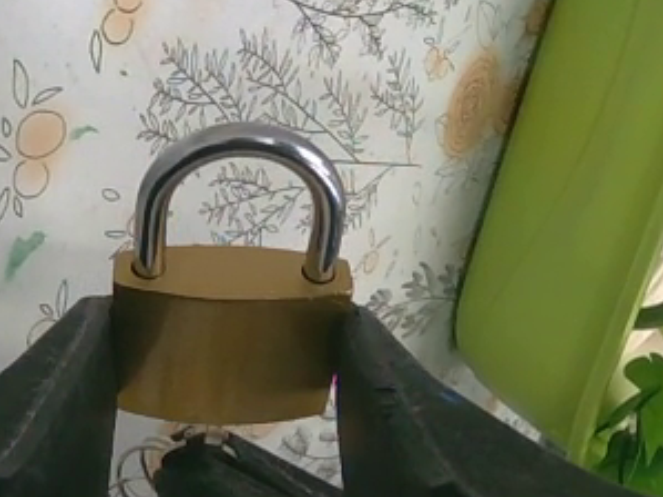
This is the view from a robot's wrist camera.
**Camera distance of the spot at pixel (1, 18)? Give it in cm.**
approx. 16.0cm

**If I'm looking through this camera, how far away is the spot at pixel (109, 65)? Give it in cm.**
approx. 18.7cm

**Depth of the spot at pixel (488, 402) minus depth of the spot at pixel (595, 429)? Give it in cm.**
approx. 16.2cm

